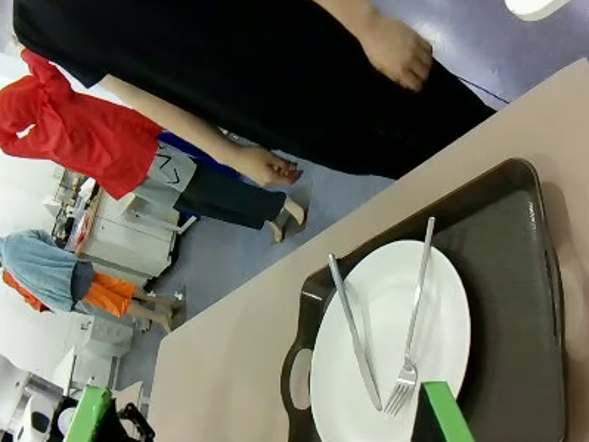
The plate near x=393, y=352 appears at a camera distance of 0.56 m.
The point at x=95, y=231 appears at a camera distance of 4.16 m.
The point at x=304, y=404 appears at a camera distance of 0.69 m.
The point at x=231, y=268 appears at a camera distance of 3.42 m.
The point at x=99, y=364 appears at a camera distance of 5.02 m.
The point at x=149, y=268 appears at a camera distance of 4.42 m.
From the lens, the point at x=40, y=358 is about 4.63 m away.
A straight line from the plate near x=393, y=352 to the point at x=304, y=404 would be 0.19 m long.
